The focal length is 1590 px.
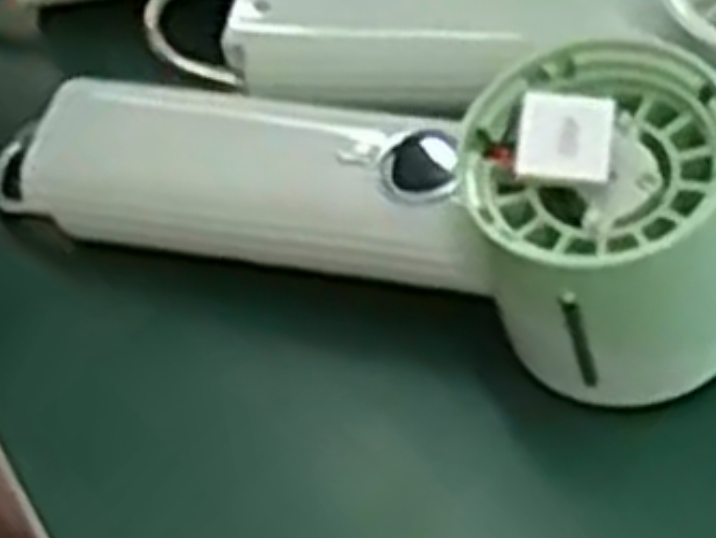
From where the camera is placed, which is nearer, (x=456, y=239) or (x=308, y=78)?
(x=456, y=239)

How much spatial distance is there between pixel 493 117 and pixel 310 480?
0.110 meters

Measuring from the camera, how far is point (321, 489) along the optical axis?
16.04 inches

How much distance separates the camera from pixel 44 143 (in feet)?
1.360

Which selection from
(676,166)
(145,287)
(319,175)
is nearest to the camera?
(676,166)

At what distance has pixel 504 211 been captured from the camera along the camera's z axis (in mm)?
352

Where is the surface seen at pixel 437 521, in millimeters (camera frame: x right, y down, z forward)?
(19, 62, 392)

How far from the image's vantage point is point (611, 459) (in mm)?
380

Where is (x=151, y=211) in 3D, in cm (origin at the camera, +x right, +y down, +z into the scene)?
(-4.9, -1.3, 39.8)

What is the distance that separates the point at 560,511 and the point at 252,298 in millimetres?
96

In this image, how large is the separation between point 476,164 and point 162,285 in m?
0.108

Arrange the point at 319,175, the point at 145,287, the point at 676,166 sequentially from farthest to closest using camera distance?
the point at 145,287 > the point at 319,175 > the point at 676,166

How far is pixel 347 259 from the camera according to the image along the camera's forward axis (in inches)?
14.97

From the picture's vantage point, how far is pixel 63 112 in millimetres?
414

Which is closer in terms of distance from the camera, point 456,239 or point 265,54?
point 456,239

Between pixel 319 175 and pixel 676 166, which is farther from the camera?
pixel 319 175

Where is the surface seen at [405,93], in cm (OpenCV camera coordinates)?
(1.2, -4.4, 40.7)

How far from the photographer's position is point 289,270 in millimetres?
391

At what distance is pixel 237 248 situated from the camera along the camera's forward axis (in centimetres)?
39.3

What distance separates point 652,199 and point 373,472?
0.106 meters

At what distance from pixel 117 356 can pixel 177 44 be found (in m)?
0.083

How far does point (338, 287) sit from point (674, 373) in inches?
3.38

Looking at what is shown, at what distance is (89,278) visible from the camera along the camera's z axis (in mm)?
433
